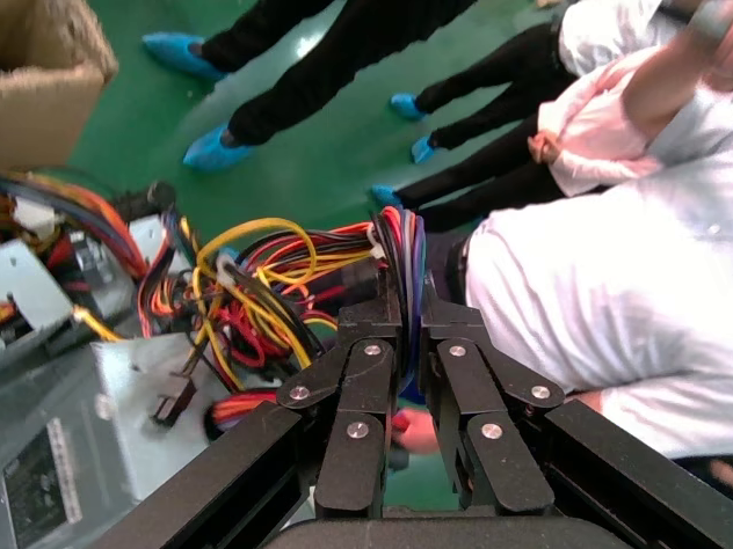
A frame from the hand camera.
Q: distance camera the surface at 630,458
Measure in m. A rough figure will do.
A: Close to 0.08 m.
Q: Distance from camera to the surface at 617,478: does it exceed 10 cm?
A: No.
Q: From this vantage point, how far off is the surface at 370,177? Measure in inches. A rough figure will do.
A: I'd say 87 in.
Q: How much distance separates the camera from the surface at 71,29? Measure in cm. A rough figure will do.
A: Close to 41 cm.
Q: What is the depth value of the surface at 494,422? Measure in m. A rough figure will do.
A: Close to 0.09 m.
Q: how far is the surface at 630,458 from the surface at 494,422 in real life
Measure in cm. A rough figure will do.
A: ~2 cm
